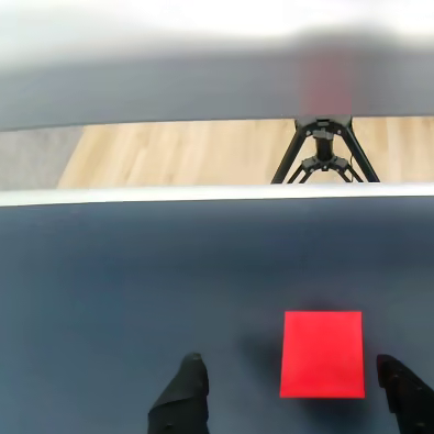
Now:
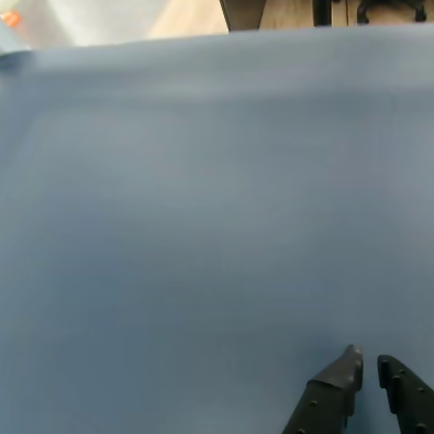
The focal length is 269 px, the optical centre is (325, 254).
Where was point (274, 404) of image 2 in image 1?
out of view
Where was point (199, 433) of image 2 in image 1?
out of view
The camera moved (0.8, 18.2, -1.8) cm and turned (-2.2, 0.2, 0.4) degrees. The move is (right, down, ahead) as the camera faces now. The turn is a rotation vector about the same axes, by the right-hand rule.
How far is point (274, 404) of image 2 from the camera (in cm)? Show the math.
In image 1: out of view, so can't triangulate
Depth ≈ 13.7 cm
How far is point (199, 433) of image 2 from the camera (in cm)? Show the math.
In image 1: out of view, so can't triangulate
Depth ≈ 13.4 cm
